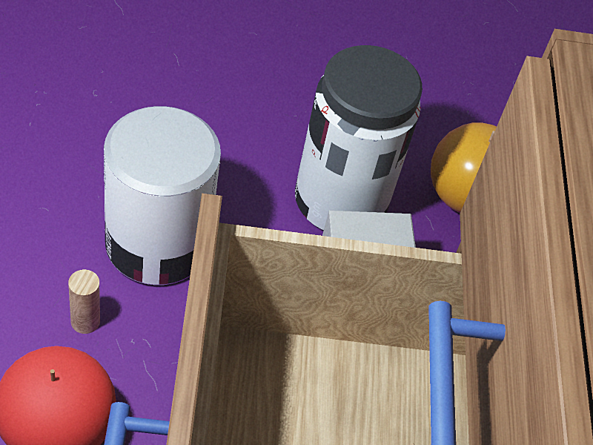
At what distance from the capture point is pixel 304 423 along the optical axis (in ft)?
2.297

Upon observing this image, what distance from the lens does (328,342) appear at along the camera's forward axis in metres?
0.738

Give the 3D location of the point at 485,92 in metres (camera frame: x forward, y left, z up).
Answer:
(0.915, -0.159, 0.109)

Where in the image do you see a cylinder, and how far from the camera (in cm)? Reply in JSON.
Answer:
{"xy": [84, 301], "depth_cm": 69.6}

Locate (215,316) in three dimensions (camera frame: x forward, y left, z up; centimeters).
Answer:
(61.6, 4.6, -5.3)

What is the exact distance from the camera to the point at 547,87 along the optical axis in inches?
20.53

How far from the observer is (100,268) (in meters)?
0.760

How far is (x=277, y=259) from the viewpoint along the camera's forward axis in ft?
2.192

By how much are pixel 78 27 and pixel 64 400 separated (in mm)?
378

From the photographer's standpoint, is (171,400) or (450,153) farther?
(450,153)

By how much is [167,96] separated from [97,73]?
59 mm

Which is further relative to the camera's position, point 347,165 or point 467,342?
point 347,165

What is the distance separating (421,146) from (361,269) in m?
0.225

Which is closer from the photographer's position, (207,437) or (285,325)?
(207,437)

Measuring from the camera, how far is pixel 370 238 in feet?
2.412

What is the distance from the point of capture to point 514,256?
511 millimetres

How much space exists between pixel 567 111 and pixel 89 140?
0.431 m

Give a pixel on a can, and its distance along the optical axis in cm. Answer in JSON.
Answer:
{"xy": [156, 191], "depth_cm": 67.2}

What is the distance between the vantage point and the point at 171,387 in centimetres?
71.4
